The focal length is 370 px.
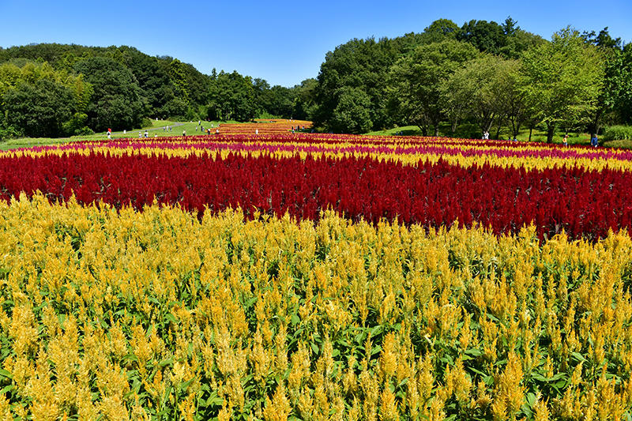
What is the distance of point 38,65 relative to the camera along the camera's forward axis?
76375 mm

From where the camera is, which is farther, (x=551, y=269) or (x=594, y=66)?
(x=594, y=66)

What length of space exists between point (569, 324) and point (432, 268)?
1.22 metres

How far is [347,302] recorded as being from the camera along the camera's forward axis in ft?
9.91

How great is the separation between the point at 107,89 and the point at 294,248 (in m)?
74.7

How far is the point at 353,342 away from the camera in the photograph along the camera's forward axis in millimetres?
2738

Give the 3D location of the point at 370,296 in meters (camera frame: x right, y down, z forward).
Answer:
(0.46, 0.72, 3.12)

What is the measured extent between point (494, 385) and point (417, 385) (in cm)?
45

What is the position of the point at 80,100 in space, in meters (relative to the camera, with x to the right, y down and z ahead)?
(-39.60, -18.50, 63.00)

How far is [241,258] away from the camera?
3.92 meters

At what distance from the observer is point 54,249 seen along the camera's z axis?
13.5ft

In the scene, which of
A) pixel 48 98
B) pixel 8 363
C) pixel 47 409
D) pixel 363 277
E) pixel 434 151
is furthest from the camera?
pixel 48 98

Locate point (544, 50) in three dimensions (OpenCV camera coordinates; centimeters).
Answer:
(2093, -1461, 3422)

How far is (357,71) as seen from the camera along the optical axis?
7356cm

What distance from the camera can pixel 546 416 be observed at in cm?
191

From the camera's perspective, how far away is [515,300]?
289 centimetres

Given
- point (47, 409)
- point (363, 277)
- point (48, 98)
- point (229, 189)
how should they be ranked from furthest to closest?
point (48, 98) > point (229, 189) > point (363, 277) > point (47, 409)

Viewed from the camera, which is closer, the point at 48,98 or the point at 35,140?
the point at 35,140

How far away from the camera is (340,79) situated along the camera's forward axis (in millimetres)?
72750

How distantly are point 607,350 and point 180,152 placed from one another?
52.0 ft

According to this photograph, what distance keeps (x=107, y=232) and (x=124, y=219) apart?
338 millimetres

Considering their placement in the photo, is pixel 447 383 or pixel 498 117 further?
pixel 498 117

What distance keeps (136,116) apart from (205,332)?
249ft
